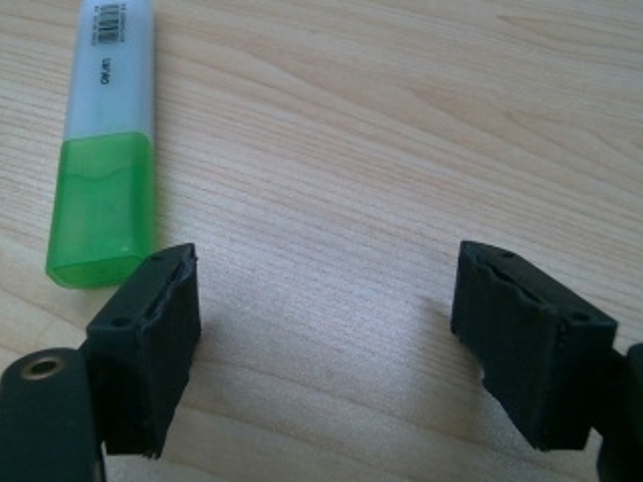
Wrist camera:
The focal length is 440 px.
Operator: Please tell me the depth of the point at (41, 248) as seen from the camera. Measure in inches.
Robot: About 4.5 inches
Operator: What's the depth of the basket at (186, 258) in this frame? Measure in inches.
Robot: This photo doesn't show any basket.
